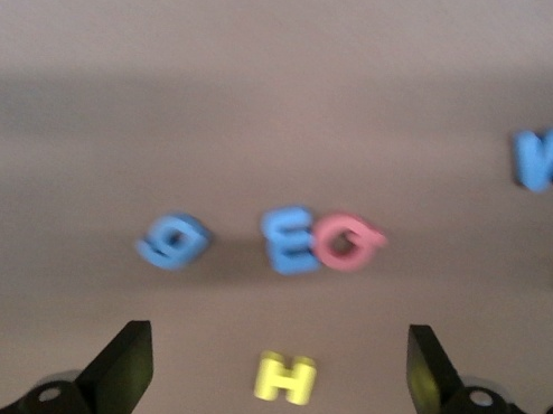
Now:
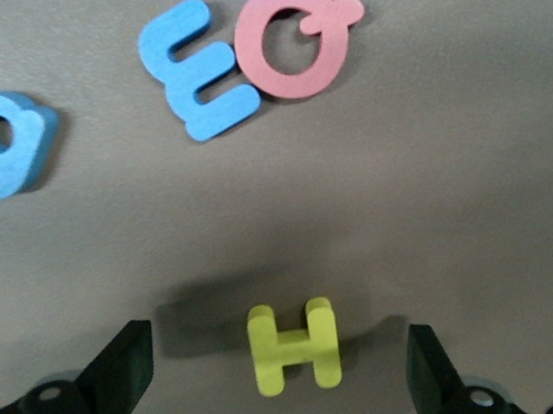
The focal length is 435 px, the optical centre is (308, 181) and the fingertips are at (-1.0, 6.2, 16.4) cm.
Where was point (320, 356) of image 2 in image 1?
[301, 389]
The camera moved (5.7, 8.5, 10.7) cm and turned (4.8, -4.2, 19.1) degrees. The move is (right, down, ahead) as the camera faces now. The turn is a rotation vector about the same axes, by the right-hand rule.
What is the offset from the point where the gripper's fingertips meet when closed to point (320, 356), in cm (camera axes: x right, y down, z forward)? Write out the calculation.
Match in image 1: (301, 389)
Lens distortion: small
Without the rotation = (301, 389) rotated by (-4.8, 4.2, -19.1) degrees = (411, 422)
Disparity in x = 411 - 320 = 91 px
Pixels from centre = 411 - 308 = 103 px
Depth = (focal length · move right - pixels from centre · move ahead) / disparity = (435 · 5.7 - 103 · 10.7) / 91 = (2479.5 - 1102.1) / 91 = 1377.4 / 91 = 15.1 cm
Right of the camera = (x - centre x) · depth / focal length = (320 - 308) · 15.1 / 435 = 0.4 cm
Down from the camera = (y - centre y) · depth / focal length = (356 - 181) · 15.1 / 435 = 6.1 cm
Offset = (right, down, depth) - fingertips = (0.4, 6.1, 15.1) - (-1.0, 6.2, 16.4) = (1.4, -0.1, -1.3) cm
Between the fingers? yes
